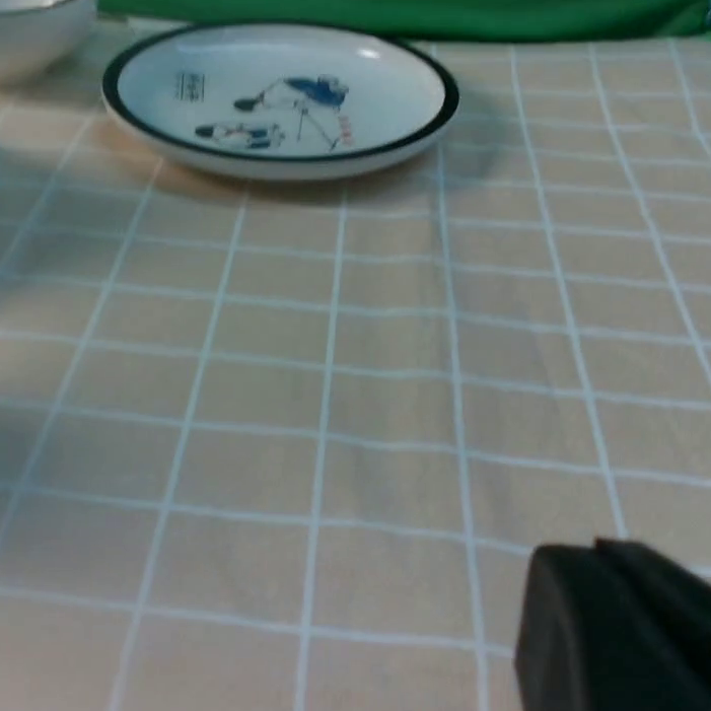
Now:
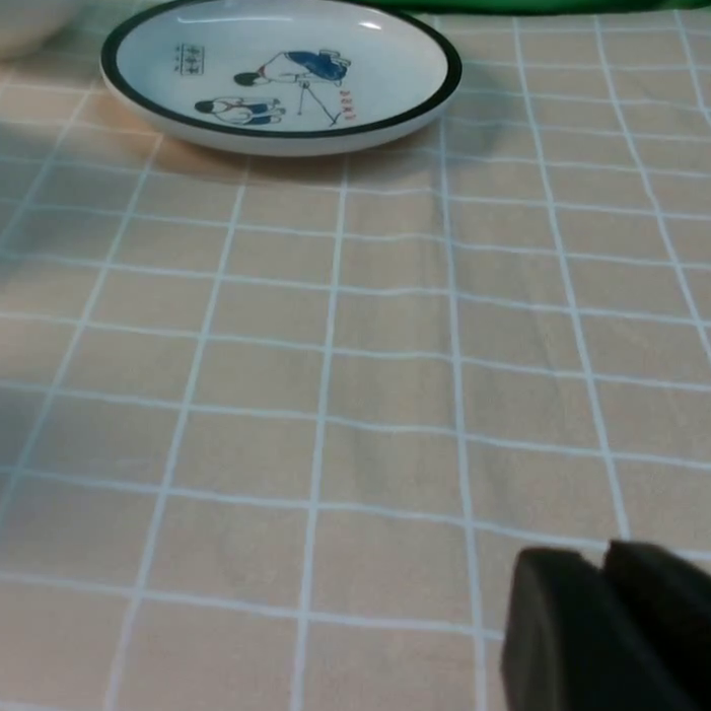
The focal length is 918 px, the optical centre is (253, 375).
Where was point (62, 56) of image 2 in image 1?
[64, 83]
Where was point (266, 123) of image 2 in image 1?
[265, 147]
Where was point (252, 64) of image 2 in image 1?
[251, 91]
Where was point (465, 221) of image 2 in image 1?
[463, 243]
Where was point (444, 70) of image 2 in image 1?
[442, 97]
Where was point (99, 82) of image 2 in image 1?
[101, 108]
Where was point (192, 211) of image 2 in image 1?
[193, 233]
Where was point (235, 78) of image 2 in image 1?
[235, 104]
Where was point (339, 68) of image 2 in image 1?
[337, 94]
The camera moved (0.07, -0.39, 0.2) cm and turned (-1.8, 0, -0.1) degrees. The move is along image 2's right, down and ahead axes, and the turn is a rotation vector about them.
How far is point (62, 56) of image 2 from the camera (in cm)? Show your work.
Match in image 1: (64, 83)
Lens distortion: small
With the camera's turn undone = (64, 83) rotated by (1.8, 0, 0.1) degrees = (63, 51)
Disparity in y = 51 - 56 = -5 px, too small to triangulate
Depth by eye ≈ 53.4 cm
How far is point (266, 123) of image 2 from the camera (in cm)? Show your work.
Match in image 1: (265, 147)
Lens distortion: small
With the camera's turn undone = (265, 147) rotated by (1.8, 0, 0.1) degrees = (266, 116)
Disparity in y = 116 - 123 = -7 px, too small to triangulate
Depth by eye ≈ 47.0 cm
